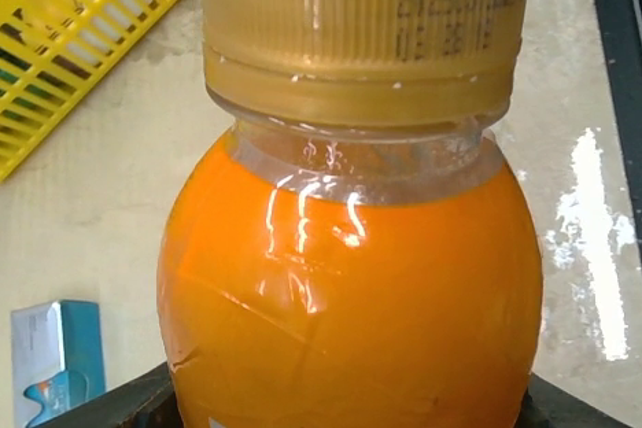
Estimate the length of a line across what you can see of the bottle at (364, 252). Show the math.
Real span ≈ 5.6 cm
Endpoints: (161, 252), (539, 252)
Span in the image = 539 - 161 = 378 px
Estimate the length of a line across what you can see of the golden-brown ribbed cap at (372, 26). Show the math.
Real span ≈ 3.9 cm
Endpoints: (203, 26), (521, 26)
Span in the image = 521 - 203 = 318 px
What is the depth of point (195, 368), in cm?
7.5
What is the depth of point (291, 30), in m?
0.057
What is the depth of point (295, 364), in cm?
6.7
